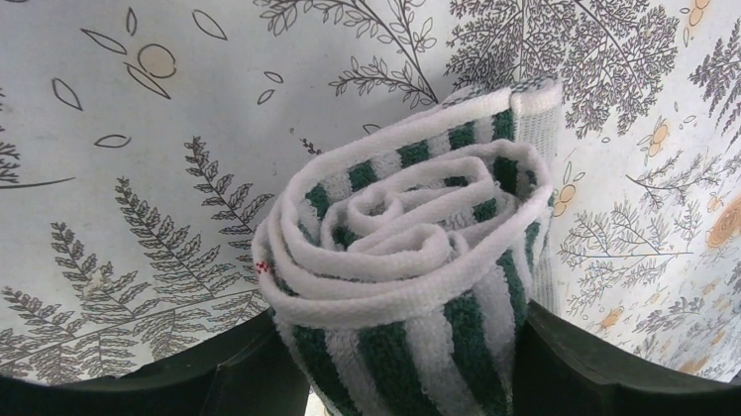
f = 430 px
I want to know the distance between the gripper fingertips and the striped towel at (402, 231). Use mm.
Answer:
Around 55 mm, I'd say.
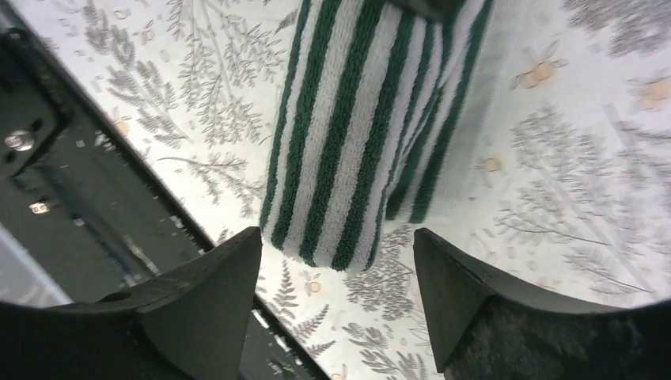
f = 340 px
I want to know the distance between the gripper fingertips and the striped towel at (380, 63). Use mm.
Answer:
Around 73 mm, I'd say.
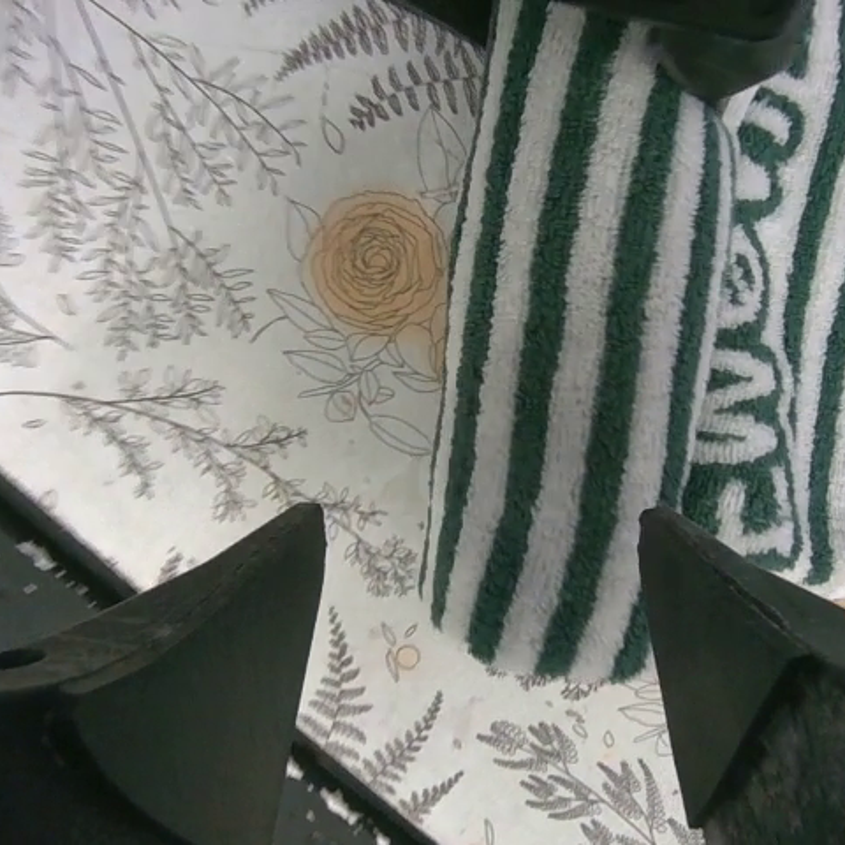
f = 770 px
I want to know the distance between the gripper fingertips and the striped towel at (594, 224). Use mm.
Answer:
Around 64 mm, I'd say.
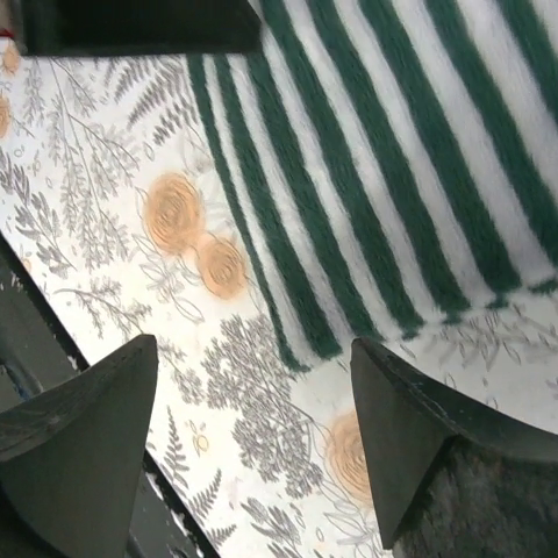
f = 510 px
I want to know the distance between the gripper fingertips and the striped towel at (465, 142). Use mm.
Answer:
Around 102 mm, I'd say.
